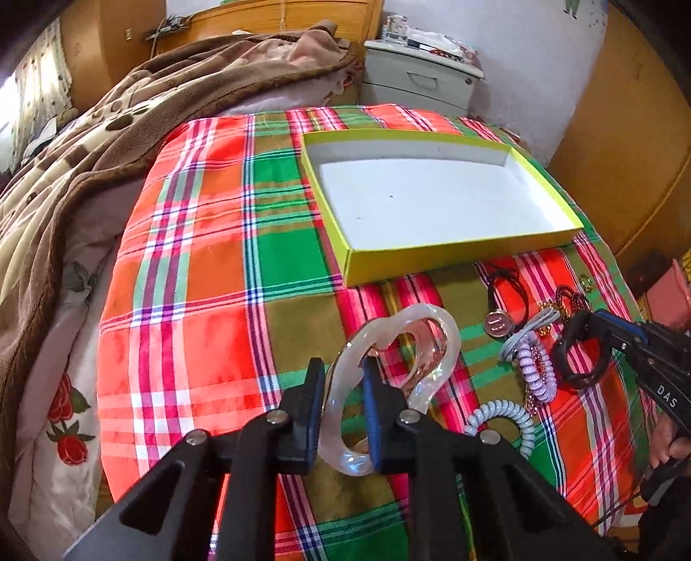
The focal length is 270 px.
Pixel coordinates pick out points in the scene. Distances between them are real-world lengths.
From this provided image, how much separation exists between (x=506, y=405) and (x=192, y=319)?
7.71 inches

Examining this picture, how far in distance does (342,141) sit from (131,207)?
1.035 feet

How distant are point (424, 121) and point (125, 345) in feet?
1.42

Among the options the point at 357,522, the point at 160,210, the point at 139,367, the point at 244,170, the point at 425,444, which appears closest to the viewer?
the point at 425,444

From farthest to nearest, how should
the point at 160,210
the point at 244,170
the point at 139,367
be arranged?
the point at 244,170, the point at 160,210, the point at 139,367

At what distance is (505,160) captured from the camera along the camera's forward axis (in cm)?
27.9

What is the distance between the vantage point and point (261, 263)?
171mm

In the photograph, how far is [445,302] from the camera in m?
0.17

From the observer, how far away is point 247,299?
154mm

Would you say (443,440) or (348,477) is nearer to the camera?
(443,440)

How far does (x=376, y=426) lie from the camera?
0.250 feet

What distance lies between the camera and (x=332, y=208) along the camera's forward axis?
200 millimetres

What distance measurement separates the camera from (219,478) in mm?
61

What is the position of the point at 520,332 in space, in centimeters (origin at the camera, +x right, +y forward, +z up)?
(10.6, 13.1, -2.1)

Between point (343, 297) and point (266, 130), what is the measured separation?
9.53 inches

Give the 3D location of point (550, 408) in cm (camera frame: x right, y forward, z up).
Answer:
(14.5, 13.0, -7.8)

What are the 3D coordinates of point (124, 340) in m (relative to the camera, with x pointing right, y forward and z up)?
(-0.142, 0.129, -0.029)

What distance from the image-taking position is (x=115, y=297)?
0.470ft

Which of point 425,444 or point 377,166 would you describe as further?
point 377,166

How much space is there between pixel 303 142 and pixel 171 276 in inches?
5.86

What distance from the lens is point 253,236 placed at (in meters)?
0.18

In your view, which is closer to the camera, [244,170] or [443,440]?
[443,440]

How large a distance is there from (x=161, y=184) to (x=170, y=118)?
0.784ft
